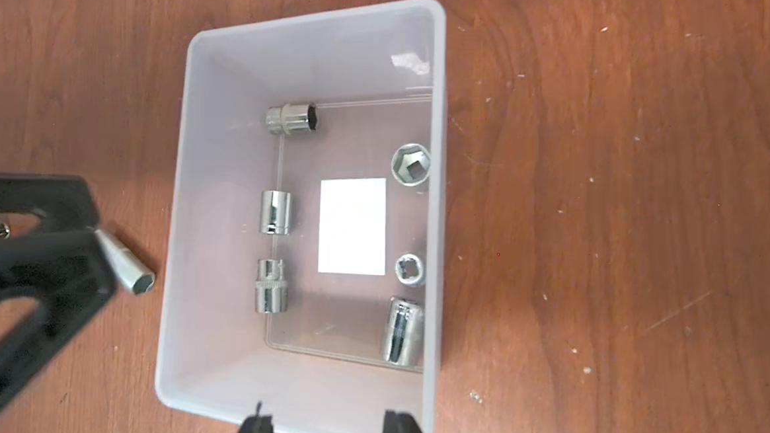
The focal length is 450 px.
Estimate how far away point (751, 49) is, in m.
0.181
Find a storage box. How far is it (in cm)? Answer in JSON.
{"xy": [359, 60], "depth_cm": 19.8}
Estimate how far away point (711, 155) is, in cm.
18.1
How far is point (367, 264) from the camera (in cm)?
22.2
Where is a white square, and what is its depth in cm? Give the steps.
Pixel: (354, 201)
Opposite edges: (318, 227), (385, 227)
Apparent size = 385 − 318 = 67 px
True size ≈ 3.5 cm
Distance = focal length × true size / apparent size = 450 × 3.5 / 67 = 23.5 cm
